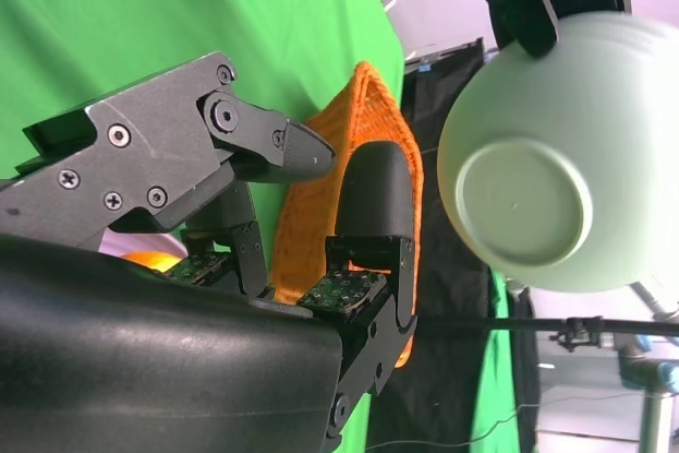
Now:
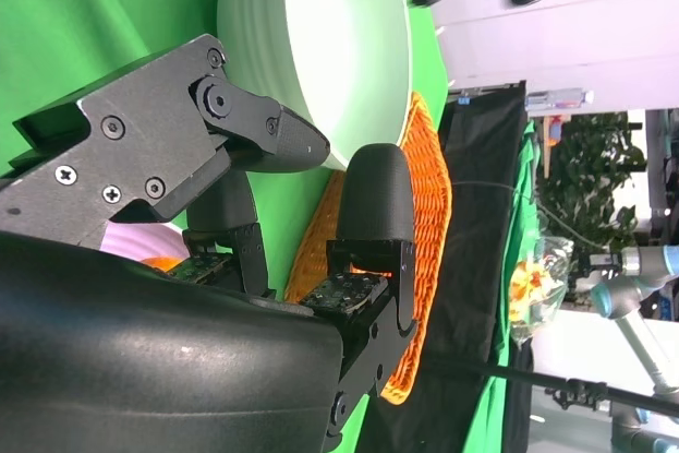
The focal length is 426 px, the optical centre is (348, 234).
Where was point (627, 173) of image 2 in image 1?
hidden
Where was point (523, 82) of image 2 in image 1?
[480, 39]
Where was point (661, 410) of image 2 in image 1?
[659, 333]
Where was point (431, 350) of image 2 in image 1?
[430, 315]
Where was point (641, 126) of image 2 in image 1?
hidden
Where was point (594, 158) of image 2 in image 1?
hidden
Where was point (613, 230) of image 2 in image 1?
hidden
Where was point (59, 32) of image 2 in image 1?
out of view
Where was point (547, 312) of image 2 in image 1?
hidden
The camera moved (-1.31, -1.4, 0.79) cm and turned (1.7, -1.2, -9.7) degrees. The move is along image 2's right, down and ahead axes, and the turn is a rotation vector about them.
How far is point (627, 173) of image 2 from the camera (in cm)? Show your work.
In image 1: hidden, so can't triangulate
Depth ≈ 378.0 cm
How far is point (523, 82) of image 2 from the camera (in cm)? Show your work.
In image 1: (480, 39)
Lens distortion: small
Corrected for the turn = (480, 39) rotated by (-1.7, 1.2, 9.7) degrees = (518, 78)
Shift in x = 518 - 523 = -5 px, too small to triangulate
Depth ≈ 118.2 cm
